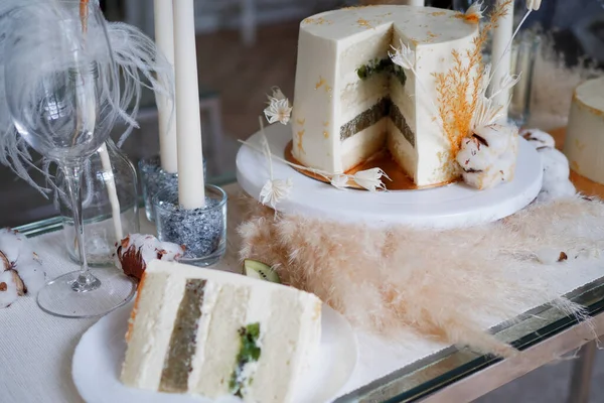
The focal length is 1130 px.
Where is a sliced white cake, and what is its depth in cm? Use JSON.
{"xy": [374, 88], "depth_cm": 112.6}
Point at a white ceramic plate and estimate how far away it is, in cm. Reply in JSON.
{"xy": [391, 202], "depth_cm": 103.7}
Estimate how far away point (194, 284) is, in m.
0.892
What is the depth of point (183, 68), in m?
0.982
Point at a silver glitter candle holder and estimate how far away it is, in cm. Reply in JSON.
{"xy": [193, 225], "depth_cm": 103.0}
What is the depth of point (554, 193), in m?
1.137
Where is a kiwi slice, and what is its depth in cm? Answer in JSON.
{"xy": [260, 271], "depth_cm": 100.4}
